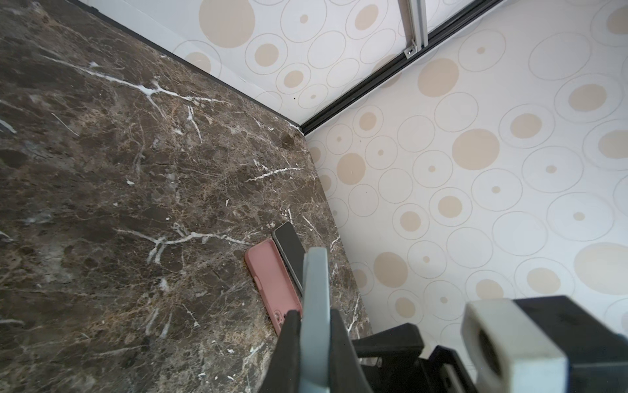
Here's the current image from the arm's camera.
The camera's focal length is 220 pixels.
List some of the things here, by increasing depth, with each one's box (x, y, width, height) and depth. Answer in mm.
1. pink phone case: [244, 239, 58, 96], 388 mm
2. black smartphone: [272, 221, 33, 75], 458 mm

